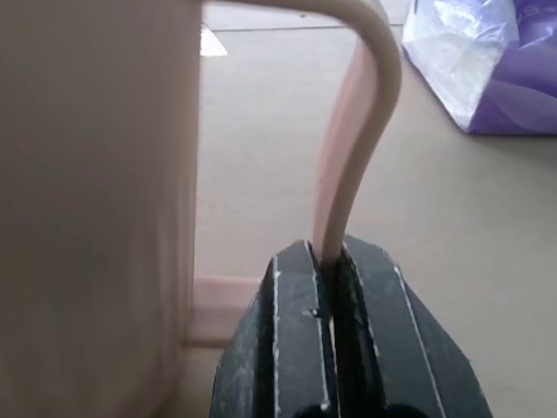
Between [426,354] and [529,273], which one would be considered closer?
[426,354]

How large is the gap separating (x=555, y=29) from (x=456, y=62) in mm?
41

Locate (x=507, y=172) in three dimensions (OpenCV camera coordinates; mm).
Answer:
(95, -15, 209)

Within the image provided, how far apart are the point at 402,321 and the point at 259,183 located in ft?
0.34

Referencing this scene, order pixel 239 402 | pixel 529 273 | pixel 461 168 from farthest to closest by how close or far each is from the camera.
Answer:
pixel 461 168
pixel 529 273
pixel 239 402

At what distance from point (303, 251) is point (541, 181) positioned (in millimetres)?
162

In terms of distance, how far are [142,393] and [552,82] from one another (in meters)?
0.21

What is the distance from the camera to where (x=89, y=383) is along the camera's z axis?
0.08 m

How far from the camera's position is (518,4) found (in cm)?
20.9

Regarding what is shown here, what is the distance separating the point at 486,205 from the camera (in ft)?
0.62

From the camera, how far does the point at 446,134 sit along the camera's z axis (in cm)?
22.9

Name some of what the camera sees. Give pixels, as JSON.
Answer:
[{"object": "handle", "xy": [356, 114]}]

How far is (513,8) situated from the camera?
0.21 meters

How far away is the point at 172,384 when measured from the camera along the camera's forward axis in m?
0.11

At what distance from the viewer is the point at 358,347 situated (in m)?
0.07

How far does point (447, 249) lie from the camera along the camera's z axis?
163mm

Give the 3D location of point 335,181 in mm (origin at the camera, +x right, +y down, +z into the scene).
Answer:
(9, -4, 79)
